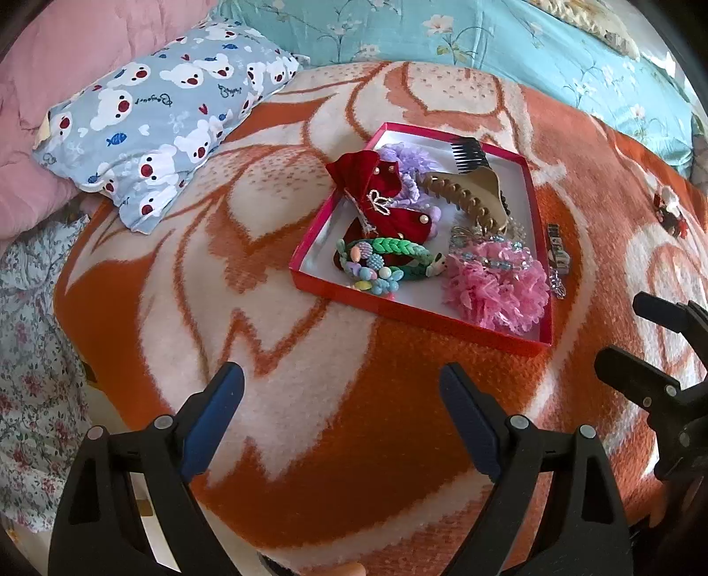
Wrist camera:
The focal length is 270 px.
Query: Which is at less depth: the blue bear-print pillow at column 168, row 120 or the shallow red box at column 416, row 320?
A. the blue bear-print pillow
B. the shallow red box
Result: B. the shallow red box
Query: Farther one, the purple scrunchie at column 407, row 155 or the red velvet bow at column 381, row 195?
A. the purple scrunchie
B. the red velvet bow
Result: A. the purple scrunchie
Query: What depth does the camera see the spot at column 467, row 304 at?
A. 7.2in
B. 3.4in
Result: A. 7.2in
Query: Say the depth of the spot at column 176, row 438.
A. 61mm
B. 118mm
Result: A. 61mm
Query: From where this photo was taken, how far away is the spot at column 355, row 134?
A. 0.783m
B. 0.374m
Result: B. 0.374m
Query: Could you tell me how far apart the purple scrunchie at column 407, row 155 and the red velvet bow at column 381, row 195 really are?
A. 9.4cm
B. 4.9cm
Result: A. 9.4cm
